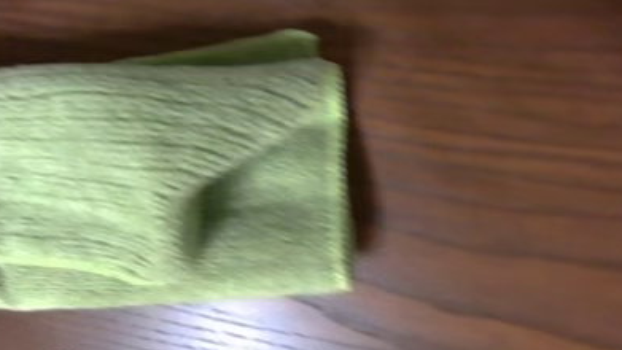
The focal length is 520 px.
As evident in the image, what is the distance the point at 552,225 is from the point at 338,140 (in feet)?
0.265

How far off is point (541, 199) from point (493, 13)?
65 millimetres

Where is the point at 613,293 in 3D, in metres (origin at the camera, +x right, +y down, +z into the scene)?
(0.105, 0.042, 0.184)

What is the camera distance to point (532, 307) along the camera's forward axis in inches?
7.47

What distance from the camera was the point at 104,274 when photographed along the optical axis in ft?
0.667

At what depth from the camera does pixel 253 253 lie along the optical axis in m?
0.186

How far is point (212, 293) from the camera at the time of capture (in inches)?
7.60

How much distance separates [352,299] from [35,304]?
140 mm

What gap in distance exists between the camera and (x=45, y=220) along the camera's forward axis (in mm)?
209

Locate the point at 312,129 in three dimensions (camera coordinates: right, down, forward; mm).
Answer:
(0, -16, 184)

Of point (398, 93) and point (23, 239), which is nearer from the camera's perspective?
point (398, 93)

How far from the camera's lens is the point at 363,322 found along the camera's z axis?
204 mm

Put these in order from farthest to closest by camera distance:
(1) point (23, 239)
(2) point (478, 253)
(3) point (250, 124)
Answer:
(1) point (23, 239) > (2) point (478, 253) > (3) point (250, 124)

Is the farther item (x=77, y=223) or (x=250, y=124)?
(x=77, y=223)

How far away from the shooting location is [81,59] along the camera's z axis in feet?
0.692

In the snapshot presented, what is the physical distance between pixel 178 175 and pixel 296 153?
0.043 metres

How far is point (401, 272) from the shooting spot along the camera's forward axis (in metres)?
0.198

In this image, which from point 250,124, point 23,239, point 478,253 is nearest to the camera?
point 250,124

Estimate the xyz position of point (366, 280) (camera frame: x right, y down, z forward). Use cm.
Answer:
(2.1, 4.1, 20.1)

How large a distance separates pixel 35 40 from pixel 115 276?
105 mm

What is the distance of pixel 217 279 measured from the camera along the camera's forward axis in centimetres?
18.9

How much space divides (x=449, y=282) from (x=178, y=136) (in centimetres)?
11.2
